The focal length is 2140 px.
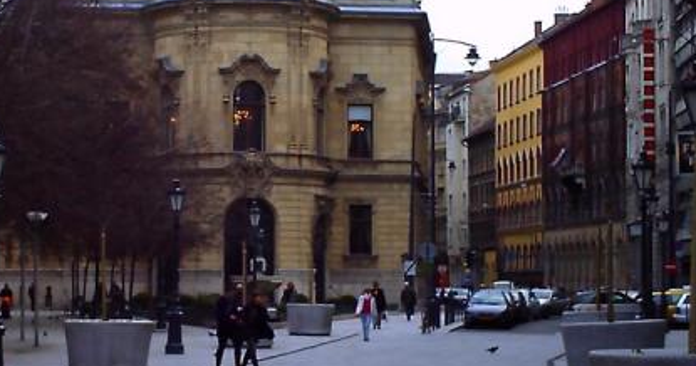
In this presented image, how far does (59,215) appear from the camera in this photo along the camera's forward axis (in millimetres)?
51889

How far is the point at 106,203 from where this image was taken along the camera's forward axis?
54222 millimetres

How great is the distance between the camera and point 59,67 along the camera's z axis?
4520cm

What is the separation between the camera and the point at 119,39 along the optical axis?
54.7 meters

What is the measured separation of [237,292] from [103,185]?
13777 mm

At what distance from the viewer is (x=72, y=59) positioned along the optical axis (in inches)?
1810

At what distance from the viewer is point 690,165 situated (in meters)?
25.9

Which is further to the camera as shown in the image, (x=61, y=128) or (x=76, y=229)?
(x=76, y=229)

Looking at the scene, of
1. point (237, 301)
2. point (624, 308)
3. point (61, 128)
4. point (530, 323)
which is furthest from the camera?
point (530, 323)

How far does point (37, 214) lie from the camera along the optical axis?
47074 millimetres

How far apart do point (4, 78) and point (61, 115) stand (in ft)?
12.5

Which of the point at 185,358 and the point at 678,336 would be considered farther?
the point at 678,336

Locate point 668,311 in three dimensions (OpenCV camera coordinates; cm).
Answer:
(882, 353, 5982)

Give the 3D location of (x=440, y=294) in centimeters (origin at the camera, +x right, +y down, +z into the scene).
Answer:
(342, 415, 8014)

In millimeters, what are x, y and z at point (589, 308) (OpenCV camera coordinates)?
(6281, 3252, 56371)

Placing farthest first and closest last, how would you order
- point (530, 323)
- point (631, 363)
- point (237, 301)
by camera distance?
1. point (530, 323)
2. point (237, 301)
3. point (631, 363)

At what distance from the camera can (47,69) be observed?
4469 cm

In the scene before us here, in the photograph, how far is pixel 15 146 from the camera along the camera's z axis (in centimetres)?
4487

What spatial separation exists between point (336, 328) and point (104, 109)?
18.7 metres

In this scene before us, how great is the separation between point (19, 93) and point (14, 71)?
2.25 feet

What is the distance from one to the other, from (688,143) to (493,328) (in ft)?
147

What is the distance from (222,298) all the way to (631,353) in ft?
72.7

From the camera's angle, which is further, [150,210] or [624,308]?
[150,210]
